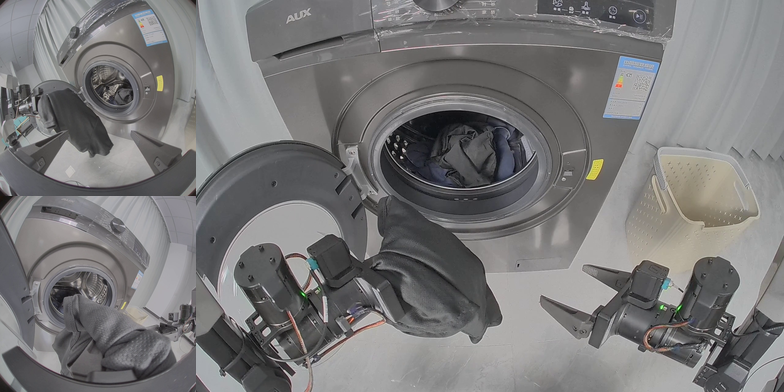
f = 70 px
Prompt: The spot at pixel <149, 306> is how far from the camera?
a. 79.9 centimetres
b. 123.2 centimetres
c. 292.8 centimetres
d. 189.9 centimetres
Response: d. 189.9 centimetres

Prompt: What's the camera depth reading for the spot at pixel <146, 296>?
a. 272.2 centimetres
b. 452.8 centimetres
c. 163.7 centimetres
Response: c. 163.7 centimetres

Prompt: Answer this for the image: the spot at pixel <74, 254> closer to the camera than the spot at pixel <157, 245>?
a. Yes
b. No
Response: a. Yes

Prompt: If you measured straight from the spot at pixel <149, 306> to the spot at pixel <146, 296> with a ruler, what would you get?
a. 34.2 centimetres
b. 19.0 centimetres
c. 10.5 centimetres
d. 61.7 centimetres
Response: d. 61.7 centimetres

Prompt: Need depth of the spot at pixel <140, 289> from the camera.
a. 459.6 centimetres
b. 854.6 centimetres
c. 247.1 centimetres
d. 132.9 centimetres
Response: d. 132.9 centimetres

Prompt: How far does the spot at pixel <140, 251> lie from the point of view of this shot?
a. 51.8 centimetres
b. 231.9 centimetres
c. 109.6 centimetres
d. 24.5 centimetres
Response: d. 24.5 centimetres

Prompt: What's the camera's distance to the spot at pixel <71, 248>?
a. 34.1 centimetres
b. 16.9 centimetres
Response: b. 16.9 centimetres

